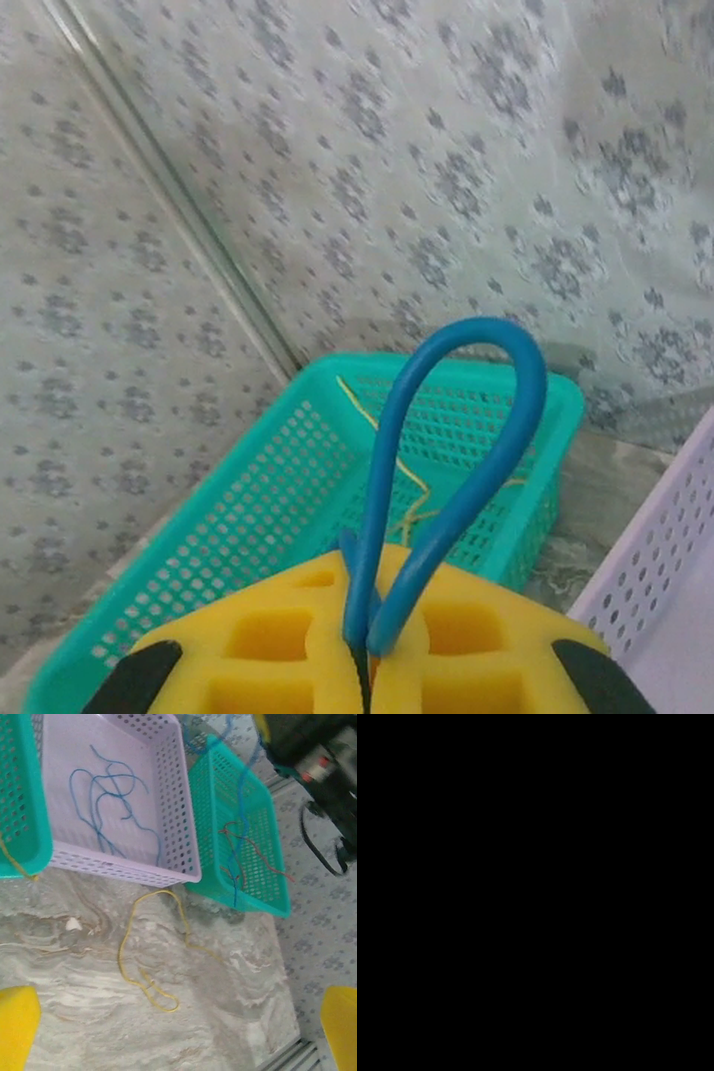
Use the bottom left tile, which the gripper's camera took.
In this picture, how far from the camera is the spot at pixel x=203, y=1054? 47.5 centimeters from the camera.
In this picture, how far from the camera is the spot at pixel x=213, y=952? 56.9 centimeters from the camera.
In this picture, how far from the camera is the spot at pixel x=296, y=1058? 68.6 centimeters from the camera.
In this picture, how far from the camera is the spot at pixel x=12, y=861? 23.6 centimeters from the camera.
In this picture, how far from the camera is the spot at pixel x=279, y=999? 70.0 centimeters from the camera.
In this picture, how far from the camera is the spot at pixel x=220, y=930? 60.6 centimeters from the camera.
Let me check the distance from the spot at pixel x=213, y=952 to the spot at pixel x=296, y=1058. Straight line: 36.6 centimeters.
